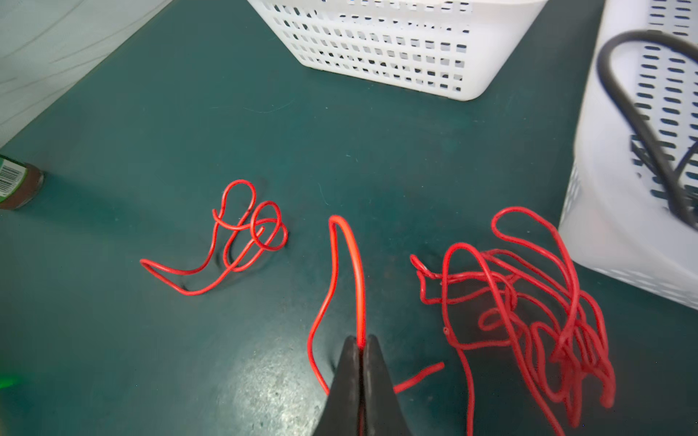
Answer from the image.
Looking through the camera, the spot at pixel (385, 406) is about 6.2cm away.
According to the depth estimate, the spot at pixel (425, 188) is 19.4cm from the camera.
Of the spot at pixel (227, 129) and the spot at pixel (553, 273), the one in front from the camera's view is the spot at pixel (553, 273).
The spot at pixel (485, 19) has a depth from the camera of 13.1cm.
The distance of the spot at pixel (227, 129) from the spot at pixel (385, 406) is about 28.1cm.
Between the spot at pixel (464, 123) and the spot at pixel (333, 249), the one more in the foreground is the spot at pixel (333, 249).
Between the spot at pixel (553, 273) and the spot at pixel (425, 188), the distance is 9.7cm.
